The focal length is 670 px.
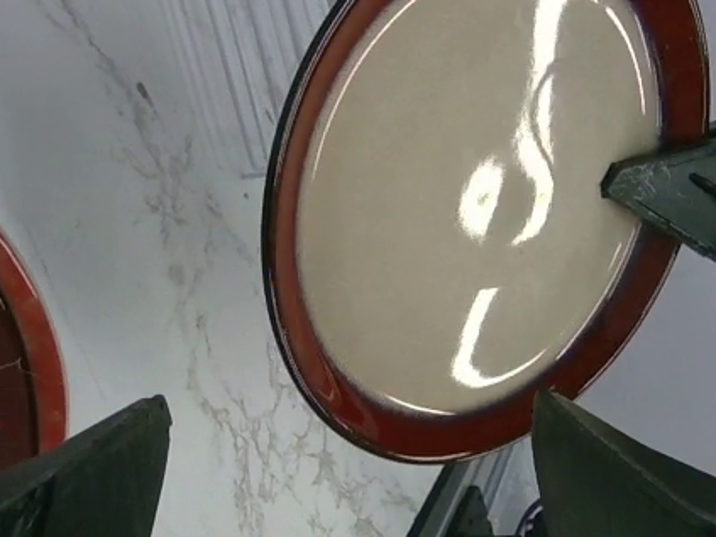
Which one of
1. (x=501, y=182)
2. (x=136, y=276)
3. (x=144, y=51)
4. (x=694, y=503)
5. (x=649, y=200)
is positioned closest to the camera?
(x=694, y=503)

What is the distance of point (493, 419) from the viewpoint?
27.2cm

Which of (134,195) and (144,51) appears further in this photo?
(144,51)

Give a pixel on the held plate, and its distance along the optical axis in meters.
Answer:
[479, 170], 0.243 meters

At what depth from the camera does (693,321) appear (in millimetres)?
739

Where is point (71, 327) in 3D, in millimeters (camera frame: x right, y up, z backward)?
(-133, -28, -306)

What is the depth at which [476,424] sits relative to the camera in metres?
0.267

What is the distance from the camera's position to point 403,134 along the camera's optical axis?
0.219 metres

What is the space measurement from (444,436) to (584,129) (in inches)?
5.14

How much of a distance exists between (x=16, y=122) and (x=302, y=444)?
0.855 ft

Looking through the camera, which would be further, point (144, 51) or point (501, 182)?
point (144, 51)

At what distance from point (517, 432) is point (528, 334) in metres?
0.042

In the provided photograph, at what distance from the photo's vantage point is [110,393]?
31.5 cm

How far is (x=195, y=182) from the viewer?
1.342 feet

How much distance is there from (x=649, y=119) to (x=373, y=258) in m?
0.135

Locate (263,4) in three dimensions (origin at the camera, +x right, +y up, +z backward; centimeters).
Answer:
(-7.3, 20.4, -53.1)

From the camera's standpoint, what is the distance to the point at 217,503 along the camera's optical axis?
361mm

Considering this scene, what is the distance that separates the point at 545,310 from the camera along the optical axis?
0.280m
